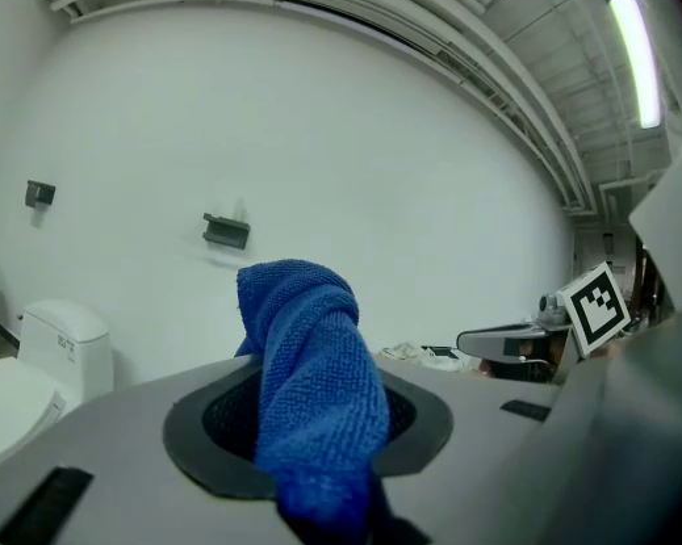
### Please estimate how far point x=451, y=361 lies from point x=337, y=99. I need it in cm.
135.1 centimetres

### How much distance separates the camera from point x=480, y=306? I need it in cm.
119.8 centimetres

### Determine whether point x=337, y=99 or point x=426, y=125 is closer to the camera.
point x=337, y=99

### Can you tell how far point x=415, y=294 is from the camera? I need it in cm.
98.2 centimetres

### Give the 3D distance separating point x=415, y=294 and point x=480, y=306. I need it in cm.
59.1 centimetres

